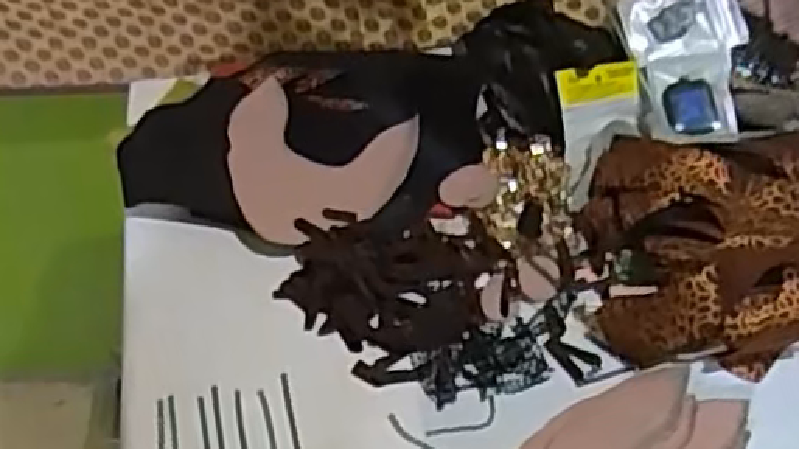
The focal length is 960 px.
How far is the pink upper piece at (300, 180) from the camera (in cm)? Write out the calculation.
Edge pixels: (226, 156), (415, 156)
Physical size: about 16.3 cm
Size in the image = 415 - 226 = 189 px
Depth = focal length * physical size / size in the image = 960 * 16.3 / 189 = 82.8 cm
